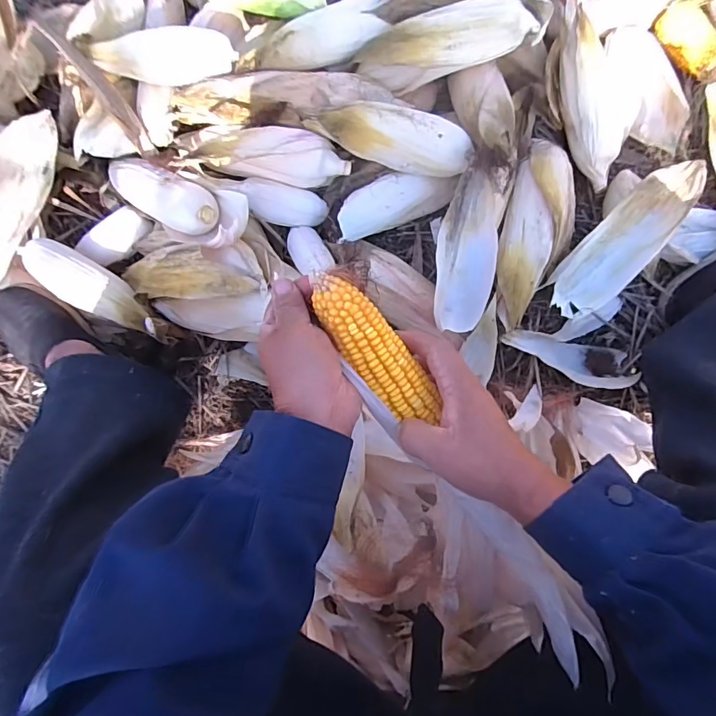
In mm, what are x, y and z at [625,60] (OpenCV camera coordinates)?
(345, -384, 592)

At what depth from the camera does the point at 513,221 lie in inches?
21.32

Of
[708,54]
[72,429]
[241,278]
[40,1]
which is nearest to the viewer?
[72,429]

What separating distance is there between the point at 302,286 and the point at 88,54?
0.46 meters

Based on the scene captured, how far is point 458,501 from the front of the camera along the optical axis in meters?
0.37

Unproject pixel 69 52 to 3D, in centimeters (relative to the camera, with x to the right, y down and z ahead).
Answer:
(-32.8, -34.7, 52.1)

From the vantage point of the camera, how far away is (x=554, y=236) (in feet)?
1.74

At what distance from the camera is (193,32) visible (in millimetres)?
540

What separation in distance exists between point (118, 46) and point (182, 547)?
0.58 meters

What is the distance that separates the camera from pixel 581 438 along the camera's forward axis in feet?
1.77

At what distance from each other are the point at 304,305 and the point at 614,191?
465mm

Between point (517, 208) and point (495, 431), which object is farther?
point (517, 208)

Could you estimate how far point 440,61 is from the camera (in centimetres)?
53.2

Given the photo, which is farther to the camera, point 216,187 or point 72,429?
point 216,187

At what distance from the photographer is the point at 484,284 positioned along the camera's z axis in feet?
1.79

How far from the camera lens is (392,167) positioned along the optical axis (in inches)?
21.26

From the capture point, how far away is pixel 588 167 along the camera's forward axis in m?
0.56

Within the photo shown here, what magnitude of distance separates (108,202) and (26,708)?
580 millimetres

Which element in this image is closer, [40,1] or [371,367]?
[371,367]

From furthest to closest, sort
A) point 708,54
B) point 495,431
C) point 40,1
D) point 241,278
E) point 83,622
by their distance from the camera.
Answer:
1. point 40,1
2. point 708,54
3. point 241,278
4. point 495,431
5. point 83,622

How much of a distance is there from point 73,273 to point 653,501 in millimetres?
629

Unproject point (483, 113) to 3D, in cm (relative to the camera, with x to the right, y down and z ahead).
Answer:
(13.8, -26.8, 50.3)

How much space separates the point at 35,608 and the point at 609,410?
58.4cm
